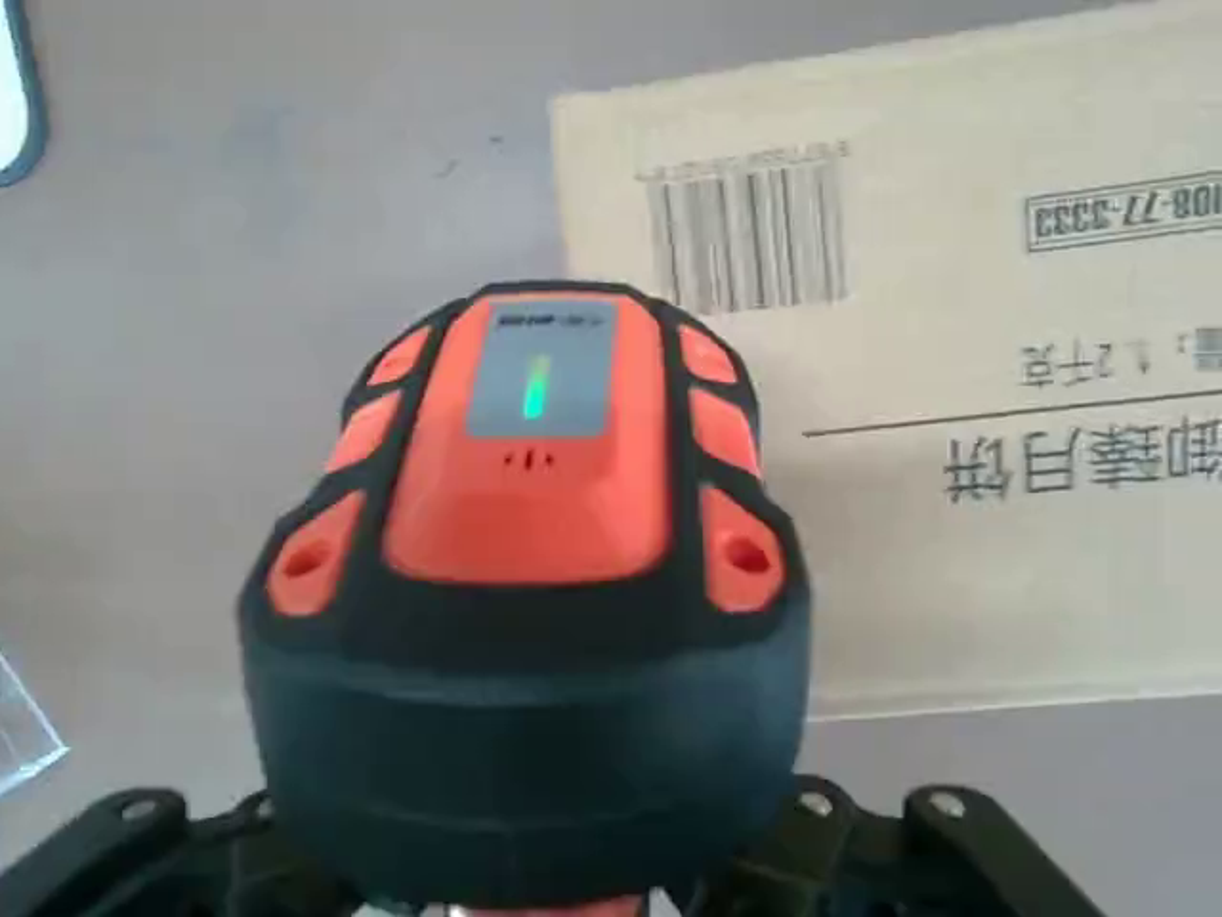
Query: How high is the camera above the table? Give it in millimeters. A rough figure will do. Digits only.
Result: 458
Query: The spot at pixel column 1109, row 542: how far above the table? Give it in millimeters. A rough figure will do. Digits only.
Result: 236
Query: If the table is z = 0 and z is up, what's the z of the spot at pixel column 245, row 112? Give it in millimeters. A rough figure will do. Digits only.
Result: 0
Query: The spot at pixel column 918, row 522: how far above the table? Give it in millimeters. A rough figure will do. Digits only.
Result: 236
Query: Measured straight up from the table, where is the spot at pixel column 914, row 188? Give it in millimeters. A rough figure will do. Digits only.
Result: 235
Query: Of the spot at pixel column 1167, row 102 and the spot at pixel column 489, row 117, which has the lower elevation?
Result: spot at pixel column 489, row 117
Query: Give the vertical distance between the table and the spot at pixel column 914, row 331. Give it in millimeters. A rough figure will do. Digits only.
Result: 235
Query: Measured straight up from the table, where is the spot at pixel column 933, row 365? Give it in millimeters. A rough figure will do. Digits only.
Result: 236
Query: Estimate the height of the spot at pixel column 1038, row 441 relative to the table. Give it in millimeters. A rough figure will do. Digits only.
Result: 236
